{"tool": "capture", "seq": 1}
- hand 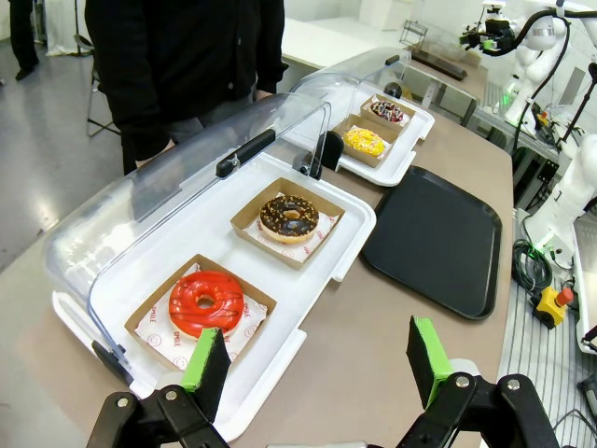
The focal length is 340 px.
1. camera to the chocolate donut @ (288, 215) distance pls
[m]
0.528 m
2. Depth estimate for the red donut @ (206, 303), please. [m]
0.400 m
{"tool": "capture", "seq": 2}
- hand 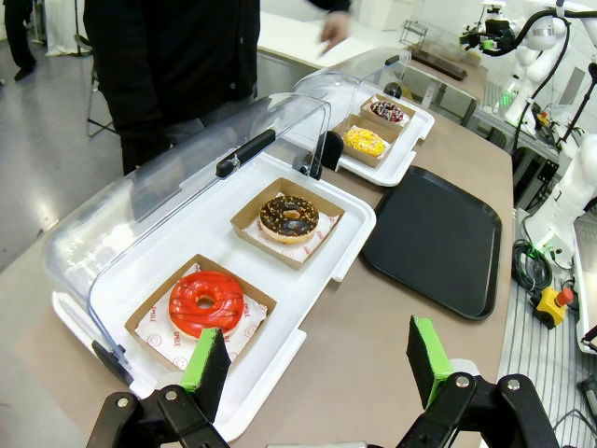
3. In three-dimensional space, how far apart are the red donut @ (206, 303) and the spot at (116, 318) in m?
0.127 m
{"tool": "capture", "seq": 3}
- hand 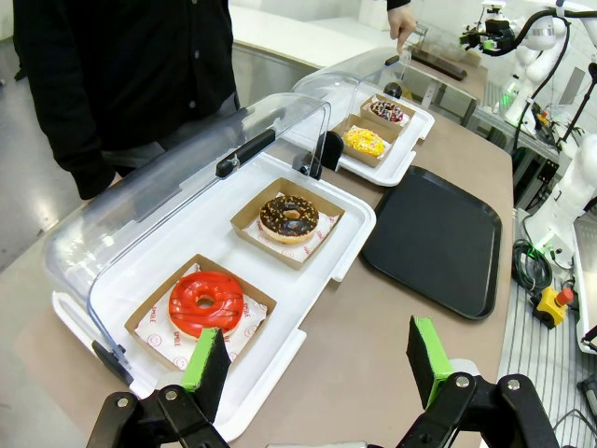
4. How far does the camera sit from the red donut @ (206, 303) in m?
0.401 m
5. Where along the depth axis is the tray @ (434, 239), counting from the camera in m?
0.602 m
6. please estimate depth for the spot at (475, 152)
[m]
0.897 m
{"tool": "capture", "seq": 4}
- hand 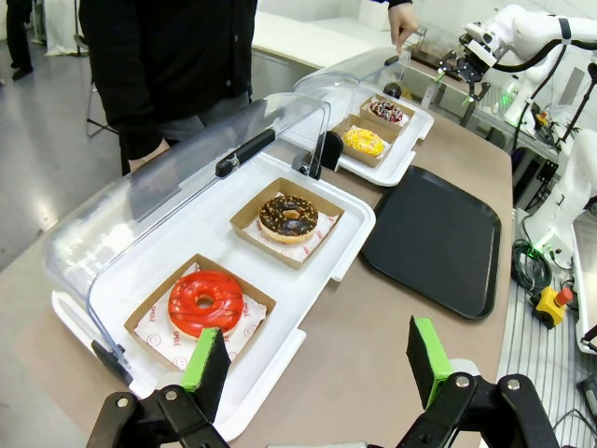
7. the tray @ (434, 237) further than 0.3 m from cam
yes
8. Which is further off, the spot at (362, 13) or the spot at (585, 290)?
the spot at (362, 13)
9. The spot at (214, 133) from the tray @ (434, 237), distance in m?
0.444 m
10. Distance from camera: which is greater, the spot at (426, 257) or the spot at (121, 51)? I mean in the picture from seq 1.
the spot at (426, 257)
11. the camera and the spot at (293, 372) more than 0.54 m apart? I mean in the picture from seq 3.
no
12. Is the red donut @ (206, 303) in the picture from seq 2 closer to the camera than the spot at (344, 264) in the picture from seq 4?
yes
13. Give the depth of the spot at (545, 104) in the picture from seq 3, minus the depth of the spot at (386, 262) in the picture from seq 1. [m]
1.181 m
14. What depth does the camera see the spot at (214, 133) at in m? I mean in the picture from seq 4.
0.356 m
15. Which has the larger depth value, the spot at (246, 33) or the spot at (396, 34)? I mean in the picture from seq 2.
the spot at (396, 34)
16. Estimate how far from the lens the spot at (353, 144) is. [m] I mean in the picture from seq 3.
0.714 m
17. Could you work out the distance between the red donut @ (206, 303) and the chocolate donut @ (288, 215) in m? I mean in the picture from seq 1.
0.198 m
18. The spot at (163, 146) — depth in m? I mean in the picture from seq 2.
0.576 m
